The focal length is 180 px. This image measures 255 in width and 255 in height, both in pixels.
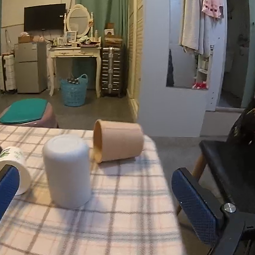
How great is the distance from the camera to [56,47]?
2.264 meters

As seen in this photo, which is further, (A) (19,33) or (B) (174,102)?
(A) (19,33)

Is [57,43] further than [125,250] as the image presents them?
Yes

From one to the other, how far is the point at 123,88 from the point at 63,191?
2.481 metres

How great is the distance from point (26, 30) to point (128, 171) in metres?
3.088

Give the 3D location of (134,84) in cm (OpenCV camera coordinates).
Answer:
(8.2, -47.9, 204.3)

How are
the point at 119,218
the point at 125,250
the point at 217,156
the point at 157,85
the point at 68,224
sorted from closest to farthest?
the point at 125,250, the point at 68,224, the point at 119,218, the point at 217,156, the point at 157,85

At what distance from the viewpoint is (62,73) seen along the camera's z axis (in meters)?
2.655

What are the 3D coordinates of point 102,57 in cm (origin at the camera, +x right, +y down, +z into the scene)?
(-31.4, -95.1, 234.4)

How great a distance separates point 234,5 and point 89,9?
7.610 feet

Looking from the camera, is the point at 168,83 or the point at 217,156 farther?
the point at 168,83

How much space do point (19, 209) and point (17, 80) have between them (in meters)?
2.810

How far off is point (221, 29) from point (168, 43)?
0.544 meters

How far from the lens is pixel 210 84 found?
4.760 feet

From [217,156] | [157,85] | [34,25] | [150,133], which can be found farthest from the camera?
[34,25]

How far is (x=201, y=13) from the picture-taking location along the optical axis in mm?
1126

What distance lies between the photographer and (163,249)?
20.6cm

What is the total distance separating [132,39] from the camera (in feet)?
6.758

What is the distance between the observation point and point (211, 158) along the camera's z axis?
533mm

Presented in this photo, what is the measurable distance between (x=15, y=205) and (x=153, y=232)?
22.2cm

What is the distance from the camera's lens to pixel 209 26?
117.3cm

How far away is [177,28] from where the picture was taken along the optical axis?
124.6 cm

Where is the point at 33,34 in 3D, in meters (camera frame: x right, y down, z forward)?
(-1.486, -1.528, 2.420)
